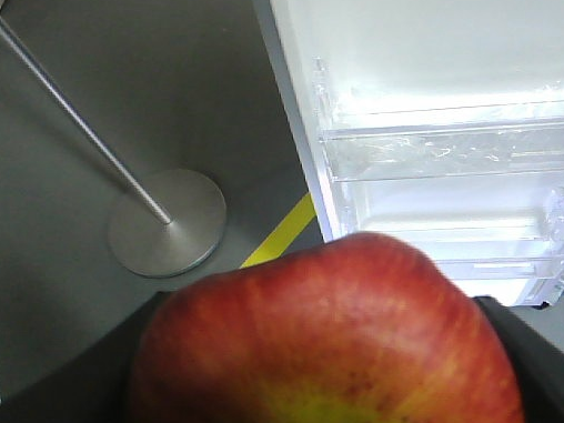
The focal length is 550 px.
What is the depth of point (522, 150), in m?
0.468
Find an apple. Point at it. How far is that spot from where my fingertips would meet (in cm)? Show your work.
Where the fingertips would meet: pixel (330, 331), depth ≈ 12.0 cm
Apple: pixel (330, 375), depth ≈ 8.1 cm
Forward = object depth - fingertip depth = 8.1 - 12.0 = -3.9 cm
Right of the fingertips ≈ 0.0 cm
Down from the fingertips ≈ -0.3 cm
Total distance = √(forward² + right² + down²) = √((-3.9)² + 0.0² + (-0.3)²) = 3.9 cm
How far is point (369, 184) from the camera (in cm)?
65.0
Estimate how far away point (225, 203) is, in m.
1.288
